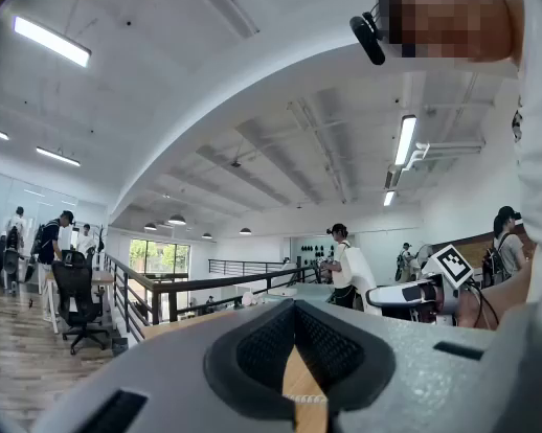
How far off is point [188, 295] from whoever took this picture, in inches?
289.6 in
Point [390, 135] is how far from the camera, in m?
2.330 m
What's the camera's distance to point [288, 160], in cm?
395.4 cm
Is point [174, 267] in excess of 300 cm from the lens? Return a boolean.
true
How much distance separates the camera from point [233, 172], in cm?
463.3 cm
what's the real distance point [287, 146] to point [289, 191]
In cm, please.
275.4 cm
